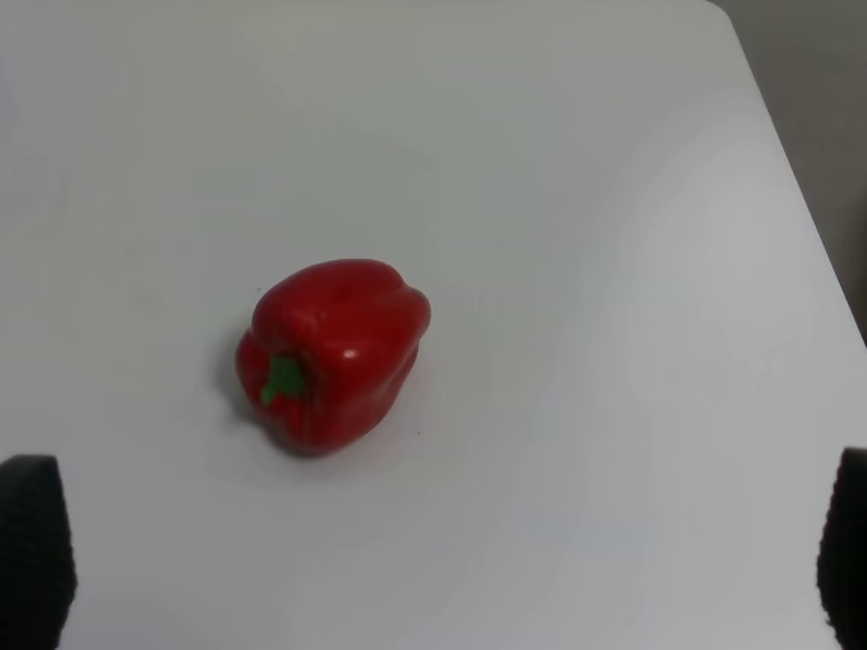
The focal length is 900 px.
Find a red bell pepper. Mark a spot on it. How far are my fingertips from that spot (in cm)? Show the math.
Where the fingertips would meet: pixel (465, 527), depth ≈ 12.0 cm
Red bell pepper: pixel (336, 355), depth ≈ 36.7 cm
Forward = object depth − fingertip depth = 36.7 − 12.0 = 24.7 cm
Right of the fingertips ≈ -4.3 cm
Down from the fingertips ≈ -0.6 cm
Total distance = √(forward² + right² + down²) = √(24.7² + (-4.3)² + (-0.6)²) = 25.1 cm
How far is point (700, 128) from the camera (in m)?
0.583
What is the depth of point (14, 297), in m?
0.450
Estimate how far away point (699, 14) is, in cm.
67.1
